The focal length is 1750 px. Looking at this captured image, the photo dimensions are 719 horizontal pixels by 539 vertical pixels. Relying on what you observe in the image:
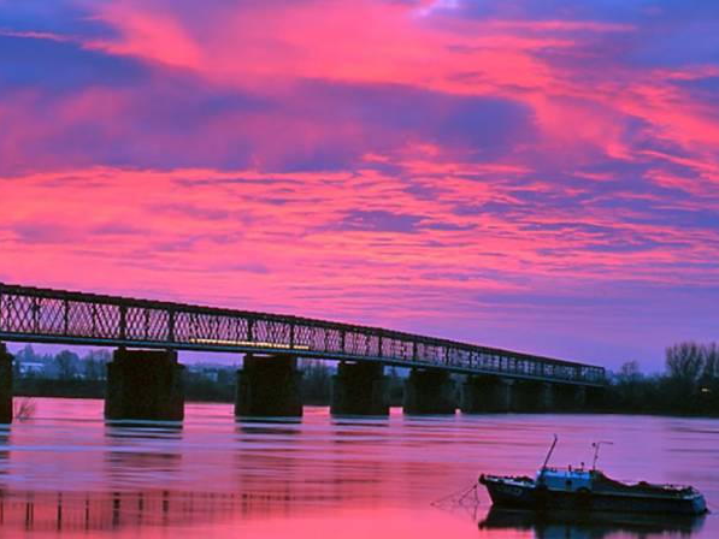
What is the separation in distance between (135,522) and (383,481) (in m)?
19.6

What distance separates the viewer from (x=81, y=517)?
4448 cm

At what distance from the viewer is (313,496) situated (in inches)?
2135

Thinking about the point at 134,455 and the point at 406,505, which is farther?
the point at 134,455

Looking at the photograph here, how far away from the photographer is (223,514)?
47020 millimetres

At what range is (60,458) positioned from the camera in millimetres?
70094

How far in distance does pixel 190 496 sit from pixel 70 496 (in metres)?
3.69

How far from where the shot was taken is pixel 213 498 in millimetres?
51709

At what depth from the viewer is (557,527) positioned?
1890 inches

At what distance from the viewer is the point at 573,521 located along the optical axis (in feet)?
163

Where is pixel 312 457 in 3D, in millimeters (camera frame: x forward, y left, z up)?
(78483, 2093, -8421)

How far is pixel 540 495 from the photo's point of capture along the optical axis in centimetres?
5250

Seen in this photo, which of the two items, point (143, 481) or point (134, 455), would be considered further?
point (134, 455)

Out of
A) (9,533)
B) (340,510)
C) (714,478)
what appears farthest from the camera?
(714,478)

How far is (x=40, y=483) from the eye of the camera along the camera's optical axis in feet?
182

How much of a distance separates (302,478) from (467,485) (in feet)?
19.5

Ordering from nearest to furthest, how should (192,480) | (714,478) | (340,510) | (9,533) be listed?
1. (9,533)
2. (340,510)
3. (192,480)
4. (714,478)

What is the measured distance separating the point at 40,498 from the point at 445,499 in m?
13.0

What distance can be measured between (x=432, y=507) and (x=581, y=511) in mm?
4422

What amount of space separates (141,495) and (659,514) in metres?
15.3

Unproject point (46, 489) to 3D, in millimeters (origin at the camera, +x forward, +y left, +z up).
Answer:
(52968, 9370, -6583)

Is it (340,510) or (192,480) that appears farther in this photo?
(192,480)

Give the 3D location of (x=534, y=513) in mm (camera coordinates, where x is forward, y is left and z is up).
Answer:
(51541, -5152, -7196)
